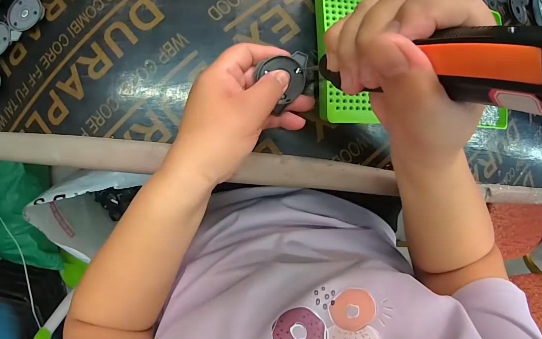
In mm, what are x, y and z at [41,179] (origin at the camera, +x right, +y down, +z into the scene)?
(-795, 31, 851)

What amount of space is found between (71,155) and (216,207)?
190 millimetres

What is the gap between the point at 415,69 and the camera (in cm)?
9.7

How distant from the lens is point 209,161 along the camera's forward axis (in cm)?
21.9

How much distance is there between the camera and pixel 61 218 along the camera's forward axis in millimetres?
529

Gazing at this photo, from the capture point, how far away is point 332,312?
219mm

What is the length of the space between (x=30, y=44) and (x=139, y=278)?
28.4 cm

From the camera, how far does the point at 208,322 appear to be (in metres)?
0.21

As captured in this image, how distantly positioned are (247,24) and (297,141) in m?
0.13

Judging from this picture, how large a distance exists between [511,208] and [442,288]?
28.34 inches

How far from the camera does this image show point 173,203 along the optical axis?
0.730 ft

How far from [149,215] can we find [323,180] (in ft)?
0.56

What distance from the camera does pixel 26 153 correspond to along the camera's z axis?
0.839 ft

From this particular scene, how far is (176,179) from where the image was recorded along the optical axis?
221mm

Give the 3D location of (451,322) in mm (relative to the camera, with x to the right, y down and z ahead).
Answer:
(137, 113, 180)

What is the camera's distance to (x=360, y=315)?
209 mm

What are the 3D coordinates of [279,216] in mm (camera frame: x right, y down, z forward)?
(9, 51, 333)
